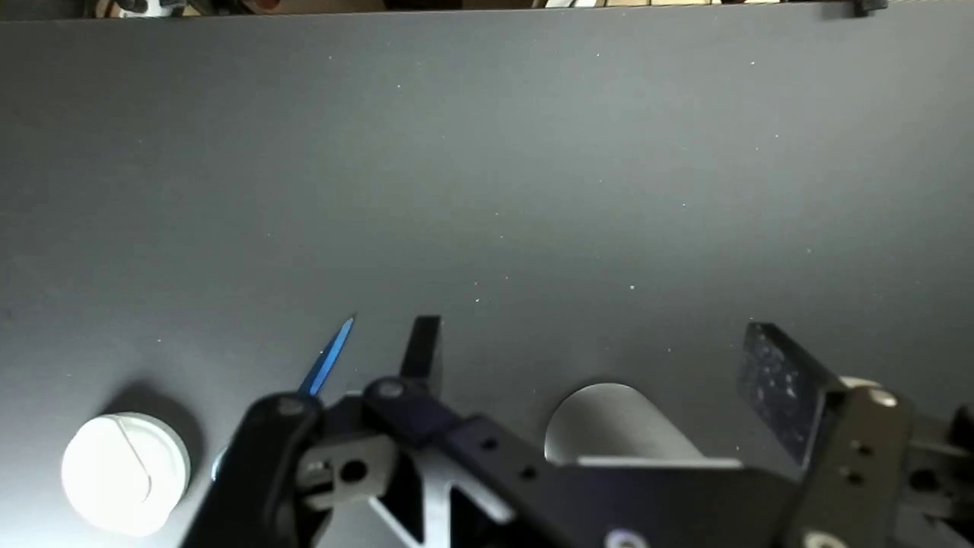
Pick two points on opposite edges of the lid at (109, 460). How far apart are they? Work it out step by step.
True size: about 8.7 cm
Opposite edges: (74, 437), (175, 505)
Size in pixels = sqrt((175 - 74)^2 + (505 - 437)^2) = 122 px
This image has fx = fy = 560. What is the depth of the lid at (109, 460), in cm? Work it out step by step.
Depth = focal length * true size / size in pixels = 560 * 8.7 / 122 = 39.9 cm
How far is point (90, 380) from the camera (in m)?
0.41
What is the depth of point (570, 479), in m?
0.08
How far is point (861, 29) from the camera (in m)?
0.43
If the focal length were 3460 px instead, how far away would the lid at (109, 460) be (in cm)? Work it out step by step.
Depth = focal length * true size / size in pixels = 3460 * 8.7 / 122 = 246.7 cm
